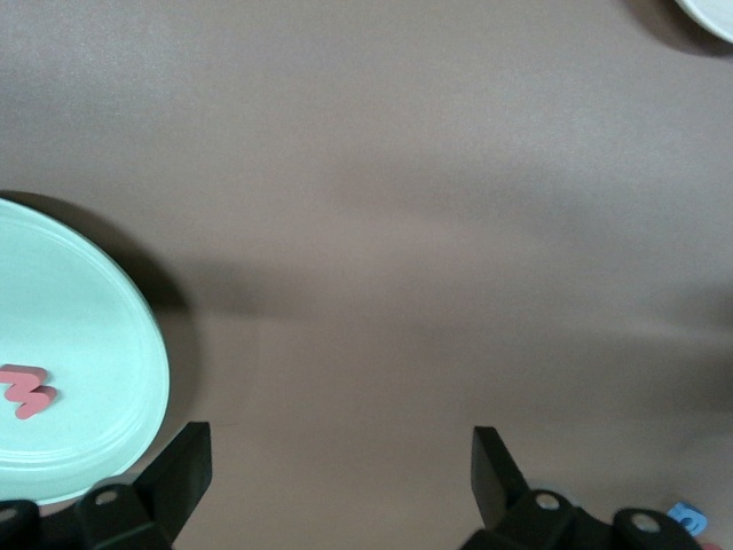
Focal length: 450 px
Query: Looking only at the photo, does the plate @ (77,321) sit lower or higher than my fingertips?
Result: higher
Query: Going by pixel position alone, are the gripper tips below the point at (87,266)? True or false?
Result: true
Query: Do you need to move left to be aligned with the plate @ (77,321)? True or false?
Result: true
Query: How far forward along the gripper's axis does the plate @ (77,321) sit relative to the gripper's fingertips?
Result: around 105 mm
